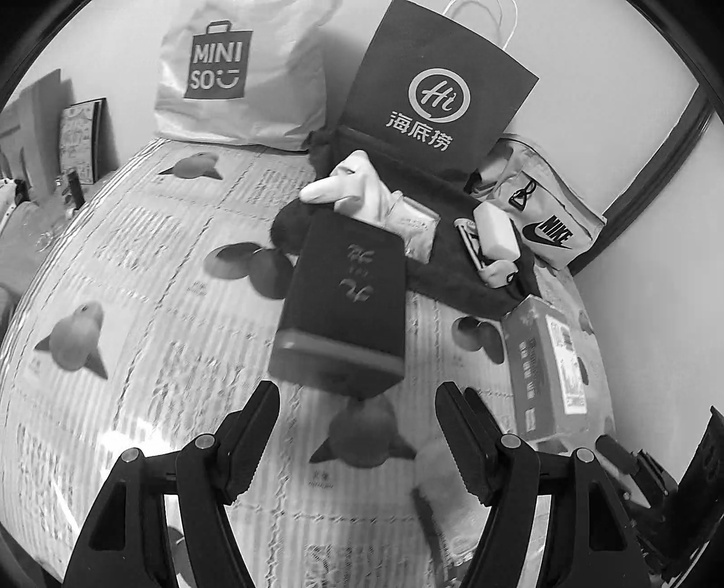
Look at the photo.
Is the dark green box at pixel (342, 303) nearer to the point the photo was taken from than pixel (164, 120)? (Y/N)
Y.
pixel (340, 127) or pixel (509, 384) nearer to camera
That would be pixel (509, 384).
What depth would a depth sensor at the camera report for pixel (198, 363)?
It's 0.171 m away.
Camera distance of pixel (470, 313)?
Approximately 0.296 m.
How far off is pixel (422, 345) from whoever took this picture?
Pixel (422, 345) sits about 0.253 m away.
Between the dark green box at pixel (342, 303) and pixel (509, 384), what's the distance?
Roughly 0.226 m in a straight line.
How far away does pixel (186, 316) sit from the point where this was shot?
Around 0.183 m.
